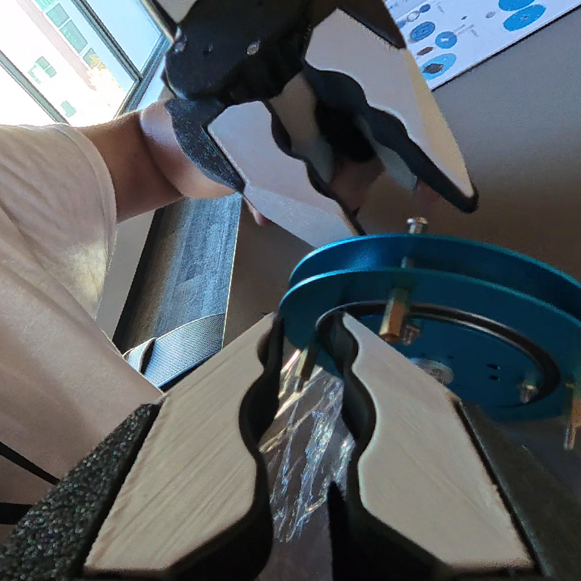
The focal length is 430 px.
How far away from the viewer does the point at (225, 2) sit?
21.8 centimetres
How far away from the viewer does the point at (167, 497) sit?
6.9 centimetres
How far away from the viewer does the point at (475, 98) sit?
38.2 centimetres
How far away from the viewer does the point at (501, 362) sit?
13.5 centimetres
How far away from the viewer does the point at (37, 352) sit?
32.8 centimetres
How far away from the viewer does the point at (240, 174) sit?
18.0 centimetres
